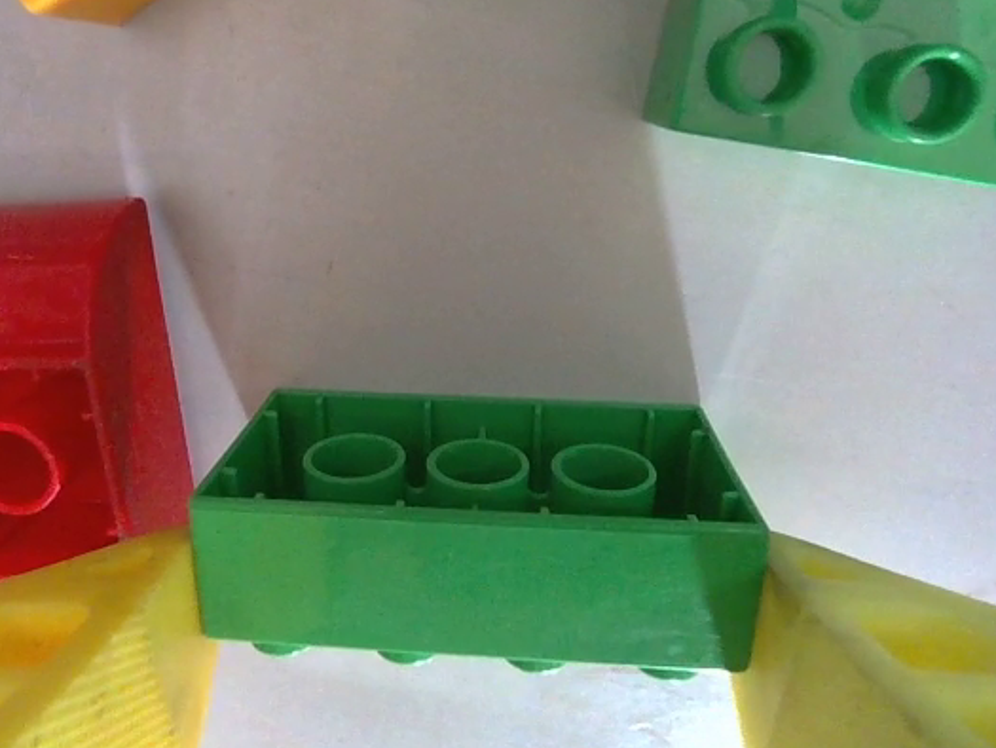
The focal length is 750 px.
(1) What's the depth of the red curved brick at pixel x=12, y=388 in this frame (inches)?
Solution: 3.7 inches
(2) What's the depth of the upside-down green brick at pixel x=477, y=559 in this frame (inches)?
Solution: 3.2 inches
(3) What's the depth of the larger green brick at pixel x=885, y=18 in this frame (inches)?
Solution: 2.9 inches
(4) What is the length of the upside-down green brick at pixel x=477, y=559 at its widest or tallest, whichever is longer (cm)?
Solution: 6.3 centimeters
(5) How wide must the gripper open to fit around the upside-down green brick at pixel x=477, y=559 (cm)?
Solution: 3.3 centimeters
